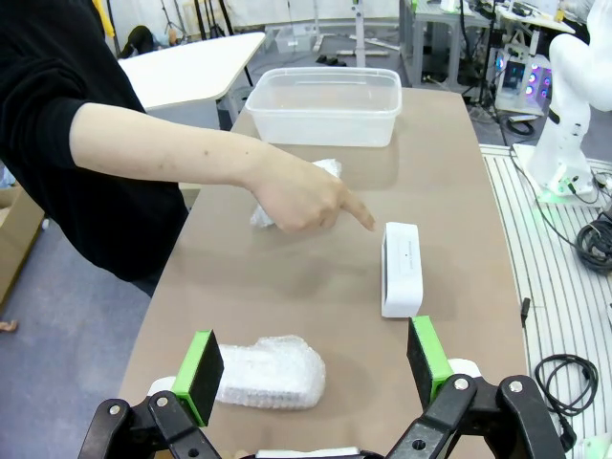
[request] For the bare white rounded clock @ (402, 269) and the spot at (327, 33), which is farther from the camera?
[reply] spot at (327, 33)
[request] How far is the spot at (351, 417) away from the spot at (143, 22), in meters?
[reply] 5.004
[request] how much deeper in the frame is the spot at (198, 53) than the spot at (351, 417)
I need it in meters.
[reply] 0.846
